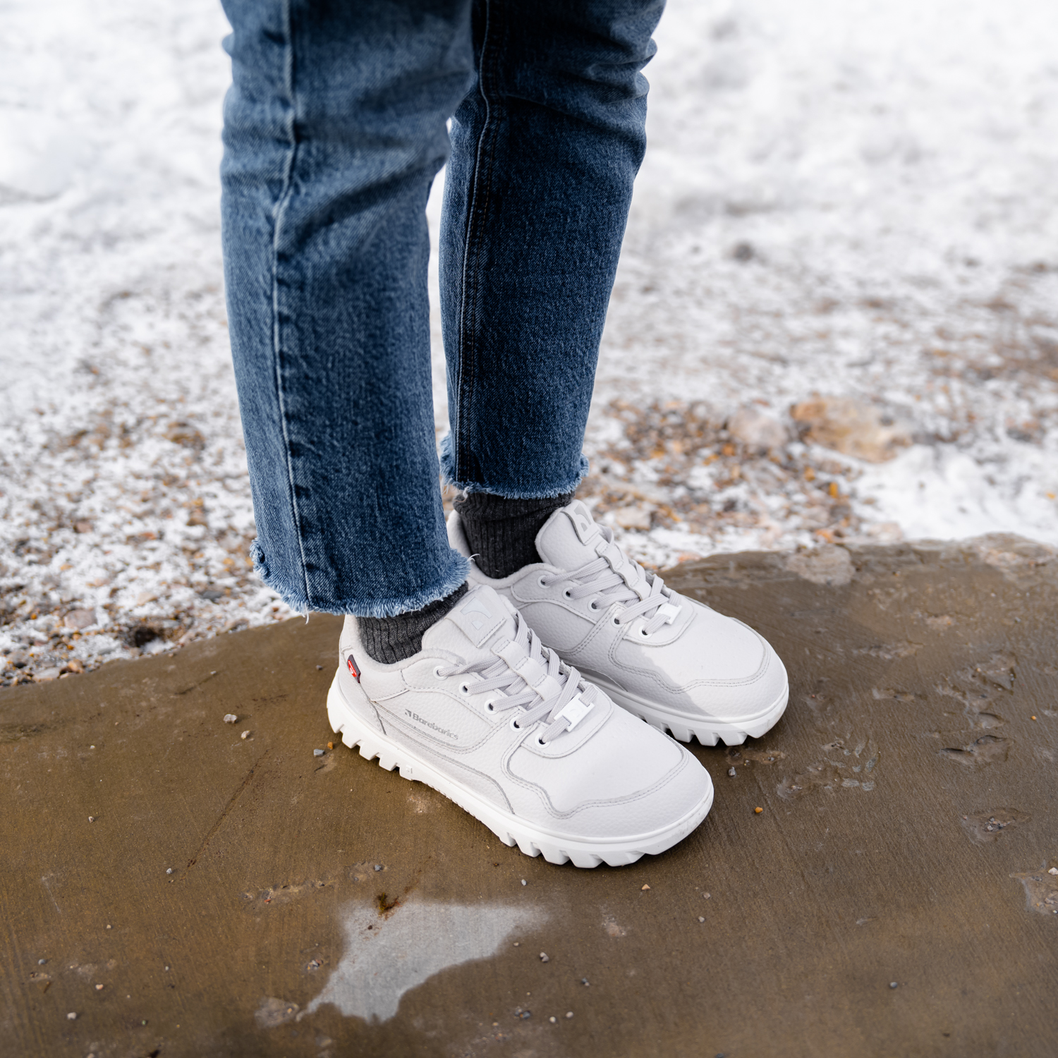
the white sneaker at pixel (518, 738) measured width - 4.2 in.
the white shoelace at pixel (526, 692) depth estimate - 29.7 in.
